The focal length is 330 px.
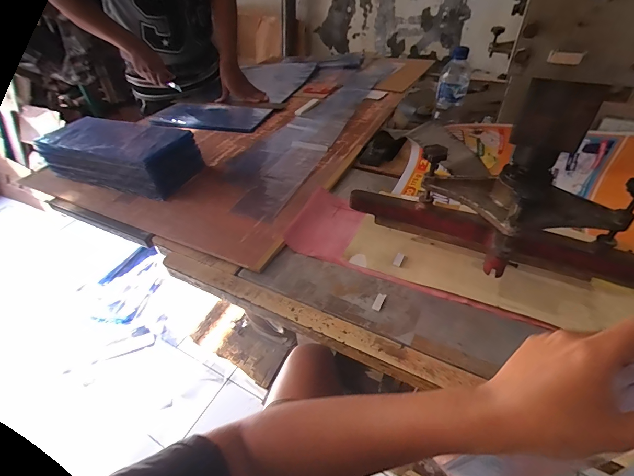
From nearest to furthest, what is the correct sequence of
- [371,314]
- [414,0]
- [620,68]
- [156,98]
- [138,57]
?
[620,68] < [371,314] < [138,57] < [156,98] < [414,0]

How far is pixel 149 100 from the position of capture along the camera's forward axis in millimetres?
1337

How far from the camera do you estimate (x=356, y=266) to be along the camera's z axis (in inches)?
23.05

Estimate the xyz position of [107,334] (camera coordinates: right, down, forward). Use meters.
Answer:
(-1.047, 0.483, 1.673)

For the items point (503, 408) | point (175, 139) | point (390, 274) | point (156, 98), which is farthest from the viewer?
point (156, 98)

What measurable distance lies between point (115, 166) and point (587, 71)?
2.698 ft

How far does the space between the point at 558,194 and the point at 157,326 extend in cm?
169.5

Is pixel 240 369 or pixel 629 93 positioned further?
pixel 240 369

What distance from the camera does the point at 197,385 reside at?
147.6 cm

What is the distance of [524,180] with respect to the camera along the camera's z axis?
43.9cm

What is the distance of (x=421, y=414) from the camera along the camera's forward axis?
11.45 inches

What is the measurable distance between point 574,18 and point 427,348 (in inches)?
15.59

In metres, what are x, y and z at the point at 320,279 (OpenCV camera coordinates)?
(0.007, 0.071, 0.567)

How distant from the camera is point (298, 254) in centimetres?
61.2

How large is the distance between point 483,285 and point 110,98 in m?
2.737

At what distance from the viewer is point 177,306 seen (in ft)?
5.487

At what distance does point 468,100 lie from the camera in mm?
1013

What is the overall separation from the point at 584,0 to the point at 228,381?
149.9cm

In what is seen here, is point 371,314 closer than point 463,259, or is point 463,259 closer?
point 371,314

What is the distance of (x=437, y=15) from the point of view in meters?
1.580

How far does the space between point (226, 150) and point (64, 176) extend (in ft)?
1.438

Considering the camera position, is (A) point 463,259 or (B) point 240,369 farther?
(B) point 240,369

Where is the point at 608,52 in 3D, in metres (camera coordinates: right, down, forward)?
(0.270, -0.172, 0.310)
